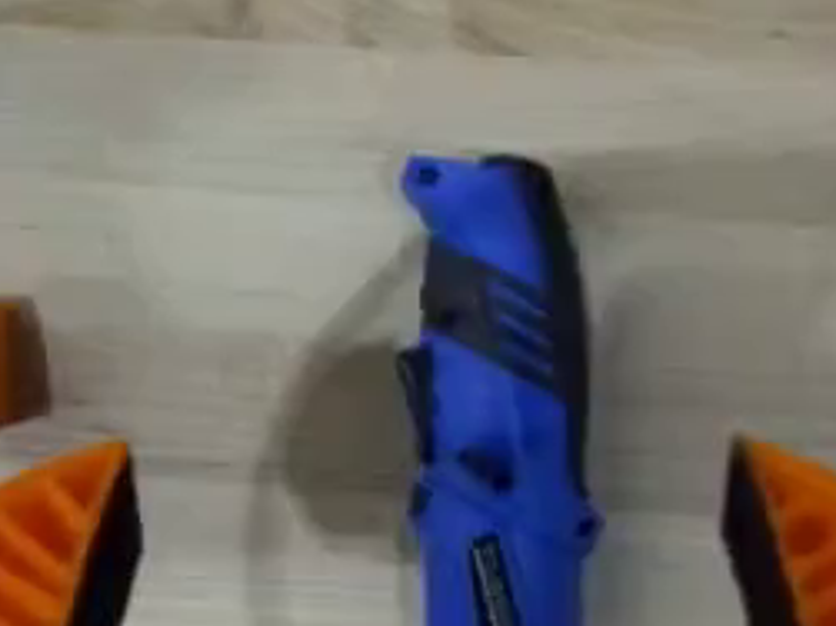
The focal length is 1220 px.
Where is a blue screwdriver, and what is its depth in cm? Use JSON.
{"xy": [497, 527], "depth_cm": 34.1}
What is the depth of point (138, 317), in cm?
38.2
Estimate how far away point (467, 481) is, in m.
0.34
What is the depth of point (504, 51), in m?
0.37
